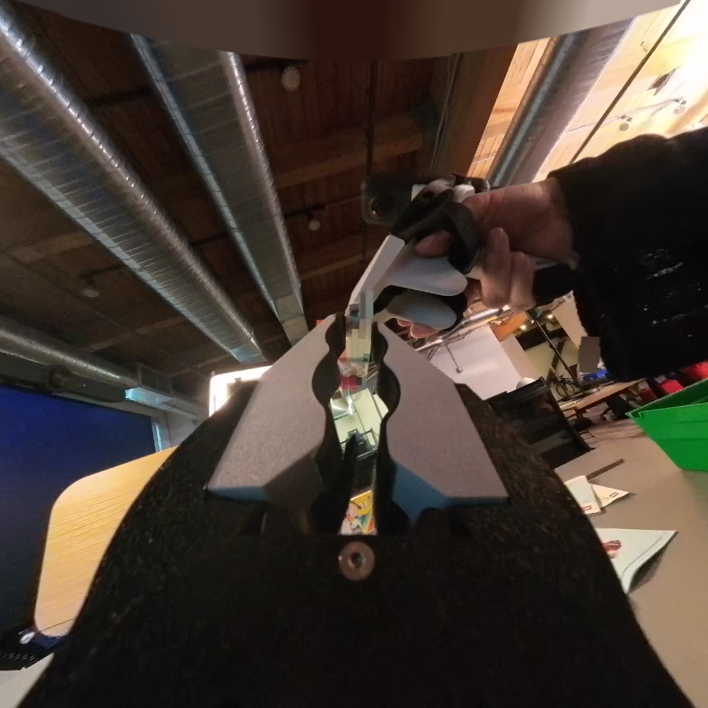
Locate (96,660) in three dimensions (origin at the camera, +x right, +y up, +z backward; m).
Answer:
(-0.035, -0.042, -0.040)

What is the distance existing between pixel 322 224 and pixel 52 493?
3090mm

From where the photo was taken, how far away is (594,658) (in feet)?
0.132

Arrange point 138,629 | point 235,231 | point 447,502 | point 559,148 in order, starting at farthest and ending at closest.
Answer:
point 559,148 → point 235,231 → point 447,502 → point 138,629

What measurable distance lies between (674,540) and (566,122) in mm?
3018

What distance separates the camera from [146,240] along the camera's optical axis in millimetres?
1956

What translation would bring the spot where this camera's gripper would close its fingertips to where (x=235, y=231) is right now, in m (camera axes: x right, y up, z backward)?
(-0.921, 0.932, -2.148)

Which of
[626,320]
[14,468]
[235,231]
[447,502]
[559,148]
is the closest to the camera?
[447,502]

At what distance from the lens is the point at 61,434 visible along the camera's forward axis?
1518mm

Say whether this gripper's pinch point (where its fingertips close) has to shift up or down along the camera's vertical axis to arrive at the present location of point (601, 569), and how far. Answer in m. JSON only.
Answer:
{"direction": "down", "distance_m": 0.053}

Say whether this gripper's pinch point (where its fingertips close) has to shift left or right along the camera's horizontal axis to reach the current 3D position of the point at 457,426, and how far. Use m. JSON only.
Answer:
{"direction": "right", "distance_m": 0.028}

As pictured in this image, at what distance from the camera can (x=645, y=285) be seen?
17.2 cm

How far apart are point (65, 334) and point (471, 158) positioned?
429.4 centimetres

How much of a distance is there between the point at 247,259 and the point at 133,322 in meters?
1.697

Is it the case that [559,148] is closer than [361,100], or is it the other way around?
[361,100]

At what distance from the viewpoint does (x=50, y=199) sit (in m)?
1.552

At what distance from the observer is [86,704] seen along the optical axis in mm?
36

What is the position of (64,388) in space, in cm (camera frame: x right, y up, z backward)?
(-146.8, -17.3, -150.7)

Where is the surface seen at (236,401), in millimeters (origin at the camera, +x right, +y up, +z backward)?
(-34, -14, -87)

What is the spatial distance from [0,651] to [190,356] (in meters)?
3.529

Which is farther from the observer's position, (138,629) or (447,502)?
(447,502)

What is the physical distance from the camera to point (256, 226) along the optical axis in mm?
2322

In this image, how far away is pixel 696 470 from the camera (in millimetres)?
451

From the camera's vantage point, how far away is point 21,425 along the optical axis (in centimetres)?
135.4

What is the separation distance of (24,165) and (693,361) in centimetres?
229.7

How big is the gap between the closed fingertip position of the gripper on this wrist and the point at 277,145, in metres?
2.893

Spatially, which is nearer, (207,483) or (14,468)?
(207,483)
